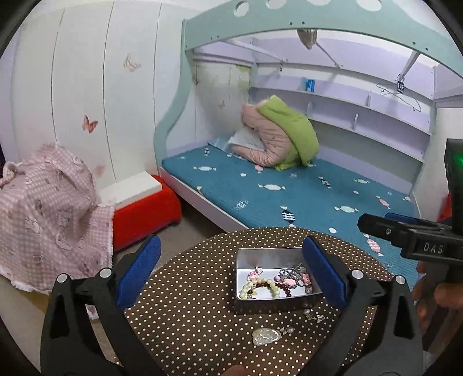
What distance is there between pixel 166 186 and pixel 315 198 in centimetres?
103.4

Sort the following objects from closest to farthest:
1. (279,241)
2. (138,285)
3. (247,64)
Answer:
(138,285) → (279,241) → (247,64)

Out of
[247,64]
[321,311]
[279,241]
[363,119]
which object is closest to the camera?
[321,311]

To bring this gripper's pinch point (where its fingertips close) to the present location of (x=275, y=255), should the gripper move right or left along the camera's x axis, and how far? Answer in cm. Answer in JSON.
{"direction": "right", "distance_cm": 7.7}

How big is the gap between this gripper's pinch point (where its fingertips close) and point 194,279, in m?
0.223

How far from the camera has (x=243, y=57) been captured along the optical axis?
150.7cm

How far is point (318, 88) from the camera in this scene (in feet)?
4.386

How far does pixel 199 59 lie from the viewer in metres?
1.253

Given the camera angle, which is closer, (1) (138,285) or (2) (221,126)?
(1) (138,285)

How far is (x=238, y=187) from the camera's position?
3.645 ft

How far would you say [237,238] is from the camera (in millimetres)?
387

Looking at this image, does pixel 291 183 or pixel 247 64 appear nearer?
pixel 291 183

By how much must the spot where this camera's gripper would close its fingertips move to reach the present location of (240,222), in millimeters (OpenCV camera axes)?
(43, 147, 752)

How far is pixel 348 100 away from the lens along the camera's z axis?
1.127 metres

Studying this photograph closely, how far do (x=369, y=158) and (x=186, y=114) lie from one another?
1.694 metres

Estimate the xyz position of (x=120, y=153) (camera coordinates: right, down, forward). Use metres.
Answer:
(-0.840, -0.248, 1.145)

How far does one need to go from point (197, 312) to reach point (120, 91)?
1.338 m

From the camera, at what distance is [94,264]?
0.564m

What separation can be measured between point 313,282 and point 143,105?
141.7 cm

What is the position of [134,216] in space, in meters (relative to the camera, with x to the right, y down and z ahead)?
(-0.644, 0.201, 1.042)

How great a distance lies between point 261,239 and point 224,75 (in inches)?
65.14

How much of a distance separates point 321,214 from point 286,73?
4.765 feet

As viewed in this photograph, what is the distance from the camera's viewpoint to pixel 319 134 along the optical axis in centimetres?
153.0

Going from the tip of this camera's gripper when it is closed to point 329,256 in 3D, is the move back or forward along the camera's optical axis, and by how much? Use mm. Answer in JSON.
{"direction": "back", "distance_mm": 50}

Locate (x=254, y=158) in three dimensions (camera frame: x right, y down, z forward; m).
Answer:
(0.182, -0.218, 1.394)

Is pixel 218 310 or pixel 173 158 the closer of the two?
pixel 218 310

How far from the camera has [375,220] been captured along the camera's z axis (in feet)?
0.389
